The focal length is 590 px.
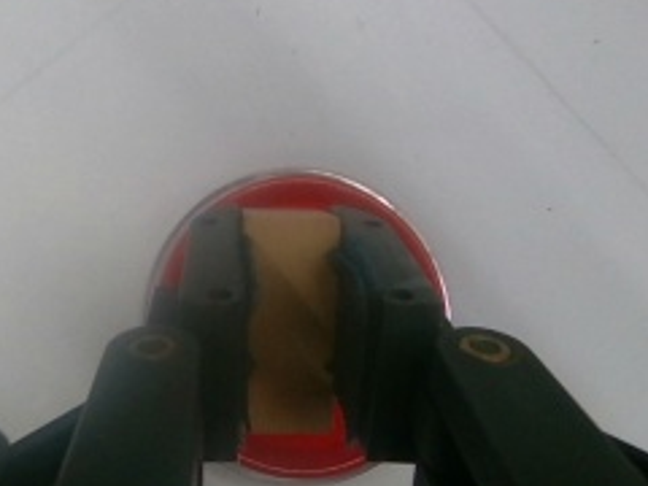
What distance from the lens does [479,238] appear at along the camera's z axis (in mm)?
184

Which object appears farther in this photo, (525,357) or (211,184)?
(211,184)

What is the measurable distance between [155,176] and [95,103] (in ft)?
0.085

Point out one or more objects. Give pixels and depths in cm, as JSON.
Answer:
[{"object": "flat tan block", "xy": [287, 322], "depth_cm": 10.0}, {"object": "round red dish", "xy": [279, 452], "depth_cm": 14.3}]

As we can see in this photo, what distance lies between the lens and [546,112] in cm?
19.6

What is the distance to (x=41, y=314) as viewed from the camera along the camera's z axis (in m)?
0.144

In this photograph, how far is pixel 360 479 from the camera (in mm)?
164

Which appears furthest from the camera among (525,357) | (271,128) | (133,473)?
(271,128)

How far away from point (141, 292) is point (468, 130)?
109 millimetres

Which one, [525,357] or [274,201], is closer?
[525,357]

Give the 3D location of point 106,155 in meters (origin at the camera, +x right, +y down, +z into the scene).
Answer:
(-0.059, -0.024, 0.153)

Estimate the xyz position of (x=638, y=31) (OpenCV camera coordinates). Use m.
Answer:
(0.102, -0.070, 0.210)

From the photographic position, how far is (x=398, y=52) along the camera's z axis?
183 millimetres

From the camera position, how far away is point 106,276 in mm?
150

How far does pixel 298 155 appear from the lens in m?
0.170

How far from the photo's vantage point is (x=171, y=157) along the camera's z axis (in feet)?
0.520

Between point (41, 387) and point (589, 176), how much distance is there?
174 mm

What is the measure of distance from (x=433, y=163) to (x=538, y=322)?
0.057m
